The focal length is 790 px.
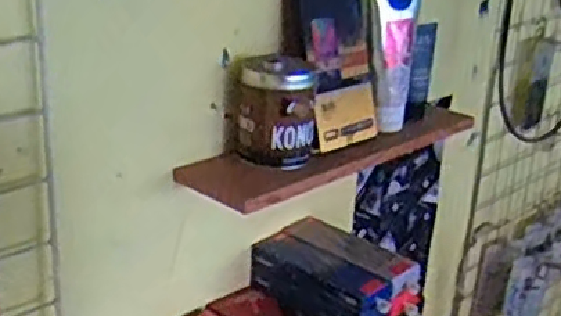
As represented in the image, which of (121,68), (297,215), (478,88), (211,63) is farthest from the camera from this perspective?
(478,88)

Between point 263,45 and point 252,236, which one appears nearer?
point 263,45

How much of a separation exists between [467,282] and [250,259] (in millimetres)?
596

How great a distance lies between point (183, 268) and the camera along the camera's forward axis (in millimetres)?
806

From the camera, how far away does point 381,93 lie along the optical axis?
2.936ft

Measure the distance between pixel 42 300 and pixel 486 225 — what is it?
33.80 inches

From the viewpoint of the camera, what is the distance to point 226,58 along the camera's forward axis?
0.785 metres

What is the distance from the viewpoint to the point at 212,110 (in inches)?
30.81

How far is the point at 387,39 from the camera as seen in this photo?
90.0 cm

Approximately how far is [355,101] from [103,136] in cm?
28.4

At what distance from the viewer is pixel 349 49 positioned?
0.858m

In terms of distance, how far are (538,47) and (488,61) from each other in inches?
4.08

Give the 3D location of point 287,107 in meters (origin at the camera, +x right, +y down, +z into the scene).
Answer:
(0.006, -0.048, 0.758)

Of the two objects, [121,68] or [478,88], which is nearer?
[121,68]

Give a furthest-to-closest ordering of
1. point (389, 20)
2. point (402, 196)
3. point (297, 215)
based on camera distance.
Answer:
point (402, 196)
point (297, 215)
point (389, 20)

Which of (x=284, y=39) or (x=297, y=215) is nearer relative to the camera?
(x=284, y=39)

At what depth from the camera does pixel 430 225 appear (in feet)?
4.048

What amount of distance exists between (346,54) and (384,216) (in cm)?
31.4

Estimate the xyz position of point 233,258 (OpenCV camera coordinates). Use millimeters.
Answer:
(-53, 112, 882)

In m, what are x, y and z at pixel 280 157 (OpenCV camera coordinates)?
(0.000, 0.000, 0.781)

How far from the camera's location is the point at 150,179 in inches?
29.47

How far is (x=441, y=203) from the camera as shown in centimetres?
122.4

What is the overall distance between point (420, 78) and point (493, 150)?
1.238ft
